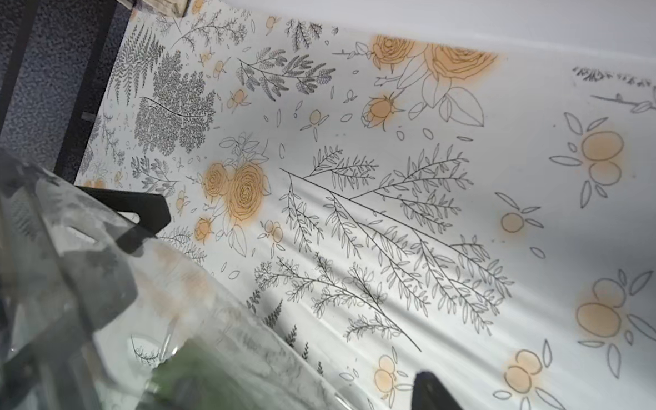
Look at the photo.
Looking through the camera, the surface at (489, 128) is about 178 millimeters away.
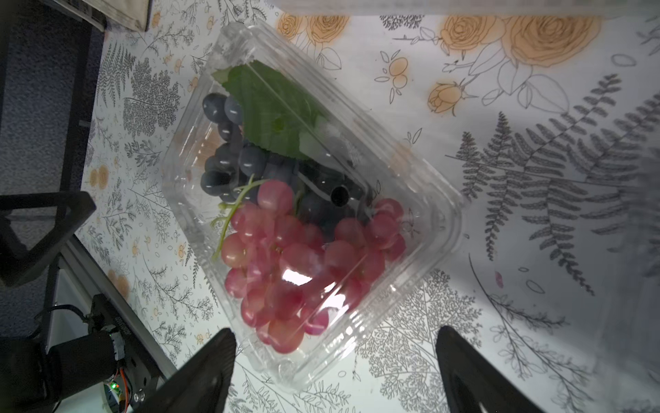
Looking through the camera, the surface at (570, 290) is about 117 millimeters away.
